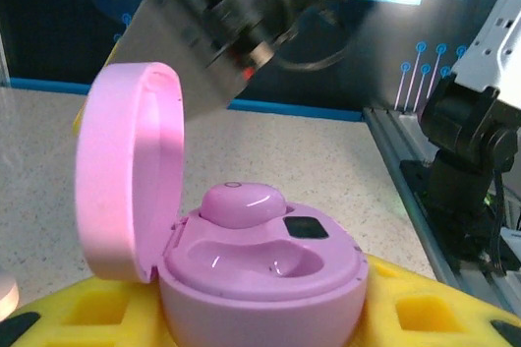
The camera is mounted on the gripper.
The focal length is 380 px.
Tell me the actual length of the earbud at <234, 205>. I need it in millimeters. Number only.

19

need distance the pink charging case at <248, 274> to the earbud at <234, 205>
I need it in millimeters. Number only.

20

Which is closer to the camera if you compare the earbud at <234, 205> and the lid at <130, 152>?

lid

